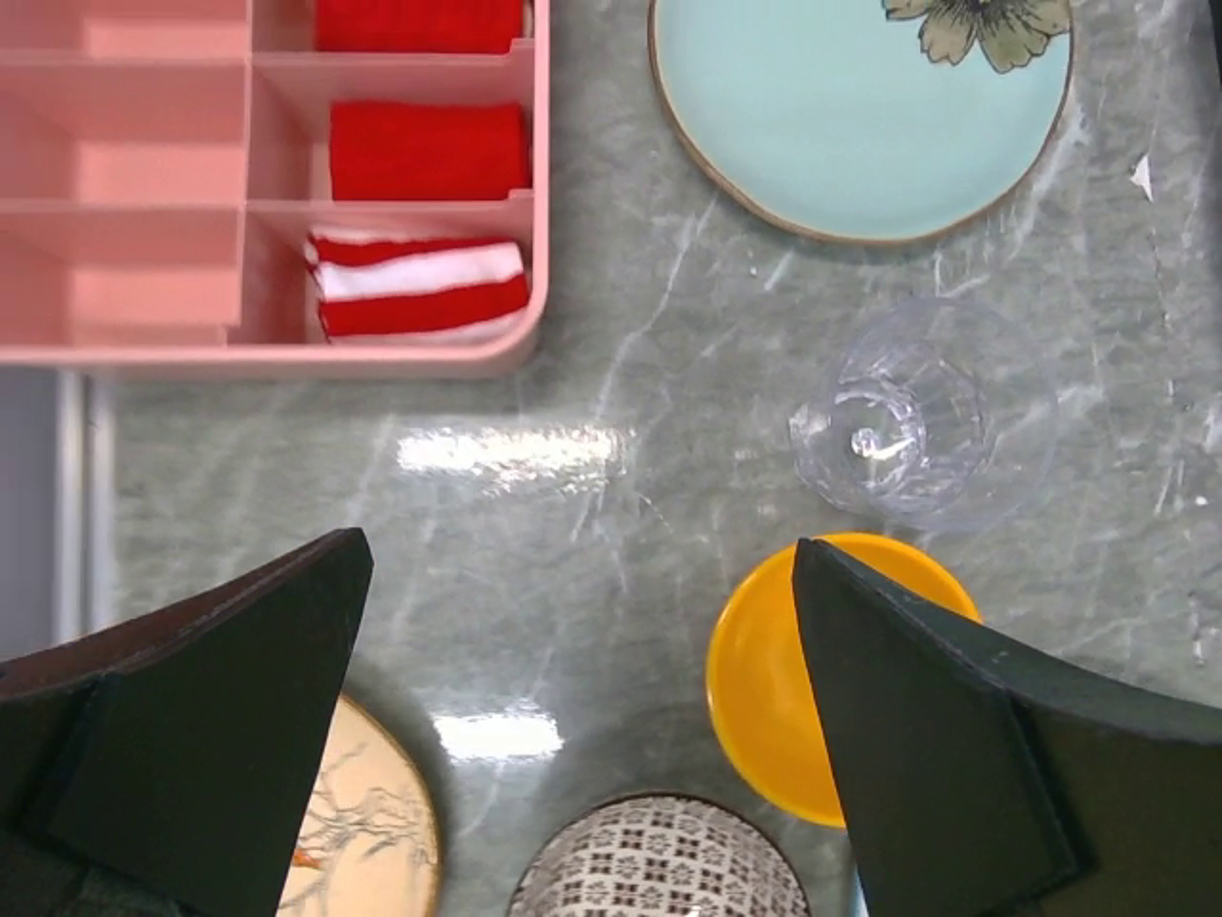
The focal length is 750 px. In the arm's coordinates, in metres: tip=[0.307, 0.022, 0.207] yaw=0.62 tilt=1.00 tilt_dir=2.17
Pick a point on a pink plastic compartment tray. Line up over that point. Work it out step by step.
Pink plastic compartment tray: pixel (167, 186)
Going straight down, the gripper lands at: (584, 553)
Error right in the picture ≈ -0.200 m
Error up in the picture ≈ 0.170 m
Picture right, in the arm's axes = (cos(yaw), sin(yaw)) = (cos(0.62), sin(0.62)) = (0.814, 0.581)
Picture up, in the arm's axes = (-sin(yaw), cos(yaw)) = (-0.581, 0.814)
Move = error right · picture right + error up · picture up = -0.200 · (0.814, 0.581) + 0.170 · (-0.581, 0.814) = (-0.262, 0.022) m
New position = tip + move = (0.307, 0.022) + (-0.262, 0.022) = (0.045, 0.044) m
Distance to move = √((-0.262)² + 0.022²) = 0.263 m
Lined up before the move (within 0.02 m)? 0.263 ≥ 0.02, so no
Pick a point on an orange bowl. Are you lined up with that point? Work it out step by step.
Orange bowl: pixel (757, 682)
Going straight down, the gripper lands at: (584, 553)
Error right in the picture ≈ 0.072 m
Error up in the picture ≈ -0.053 m
Picture right, in the arm's axes = (cos(yaw), sin(yaw)) = (cos(0.62), sin(0.62)) = (0.814, 0.581)
Picture up, in the arm's axes = (-sin(yaw), cos(yaw)) = (-0.581, 0.814)
Move = error right · picture right + error up · picture up = 0.072 · (0.814, 0.581) + (-0.053) · (-0.581, 0.814) = (0.089, -0.001) m
New position = tip + move = (0.307, 0.022) + (0.089, -0.001) = (0.396, 0.021) m
Distance to move = √(0.089² + (-0.001)²) = 0.089 m
Lined up (within 0.02 m)? 0.089 ≥ 0.02, so no
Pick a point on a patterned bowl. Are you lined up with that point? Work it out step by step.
Patterned bowl: pixel (669, 854)
Going straight down, the gripper lands at: (584, 553)
Error right in the picture ≈ 0.032 m
Error up in the picture ≈ -0.110 m
Picture right, in the arm's axes = (cos(yaw), sin(yaw)) = (cos(0.62), sin(0.62)) = (0.814, 0.581)
Picture up, in the arm's axes = (-sin(yaw), cos(yaw)) = (-0.581, 0.814)
Move = error right · picture right + error up · picture up = 0.032 · (0.814, 0.581) + (-0.110) · (-0.581, 0.814) = (0.090, -0.071) m
New position = tip + move = (0.307, 0.022) + (0.090, -0.071) = (0.397, -0.049) m
Distance to move = √(0.090² + (-0.071)²) = 0.115 m
Lined up (within 0.02 m)? 0.115 ≥ 0.02, so no
